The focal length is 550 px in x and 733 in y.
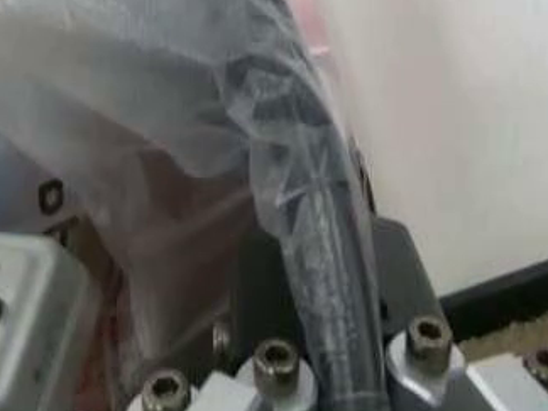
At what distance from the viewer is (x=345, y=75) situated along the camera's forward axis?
429 millimetres

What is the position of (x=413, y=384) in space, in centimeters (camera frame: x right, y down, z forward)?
(2.2, 2.1, 8.9)

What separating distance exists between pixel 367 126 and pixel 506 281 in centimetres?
19.4

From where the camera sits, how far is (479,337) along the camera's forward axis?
552mm

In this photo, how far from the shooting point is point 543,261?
20.68 inches

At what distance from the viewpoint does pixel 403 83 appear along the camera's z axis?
0.436 meters

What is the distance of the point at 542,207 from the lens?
49.7cm

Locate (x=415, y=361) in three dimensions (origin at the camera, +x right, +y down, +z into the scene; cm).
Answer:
(2.3, 1.9, 9.1)

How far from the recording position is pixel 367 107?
443mm

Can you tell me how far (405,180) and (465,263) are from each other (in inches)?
3.85

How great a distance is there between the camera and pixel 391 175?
1.549ft

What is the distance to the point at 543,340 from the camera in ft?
1.723

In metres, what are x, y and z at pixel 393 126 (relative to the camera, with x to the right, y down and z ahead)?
(0.097, -0.048, 0.452)

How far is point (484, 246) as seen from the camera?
1.681 ft
